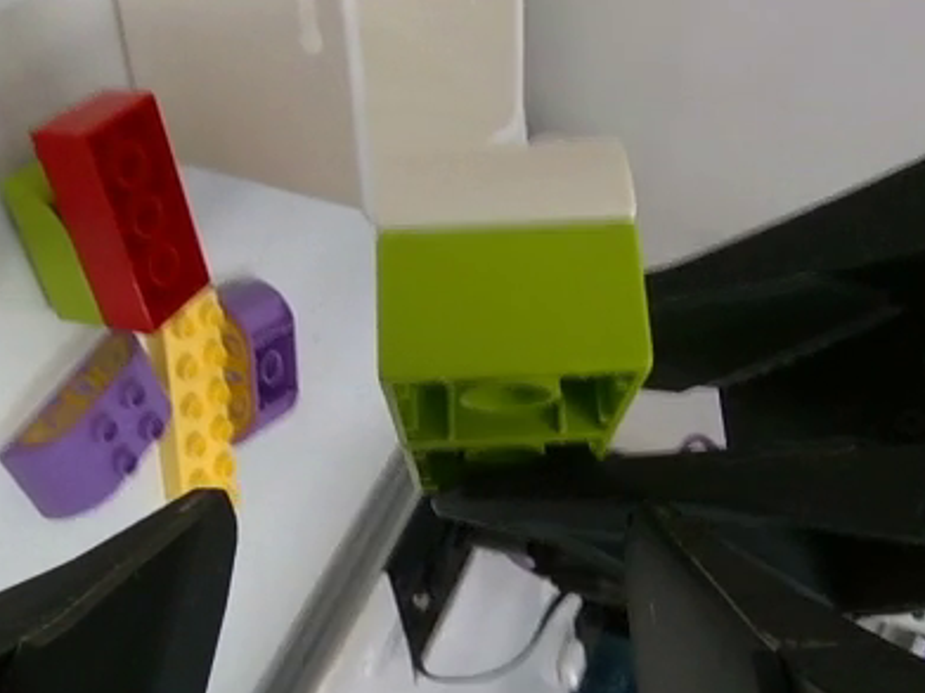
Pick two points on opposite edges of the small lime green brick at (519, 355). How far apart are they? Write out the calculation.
Real size: about 3.2 cm
Endpoints: (379, 362), (648, 349)
Apparent size = sqrt((648 - 379)^2 + (362 - 349)^2) = 269 px
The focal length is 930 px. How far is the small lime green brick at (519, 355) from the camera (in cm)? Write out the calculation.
Depth = focal length * real size / apparent size = 930 * 3.2 / 269 = 11.1 cm
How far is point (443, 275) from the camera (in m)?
0.112
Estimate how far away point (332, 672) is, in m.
0.508
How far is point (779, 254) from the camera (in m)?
0.158
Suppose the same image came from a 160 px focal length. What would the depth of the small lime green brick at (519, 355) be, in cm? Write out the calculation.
Depth = focal length * real size / apparent size = 160 * 3.2 / 269 = 1.9 cm
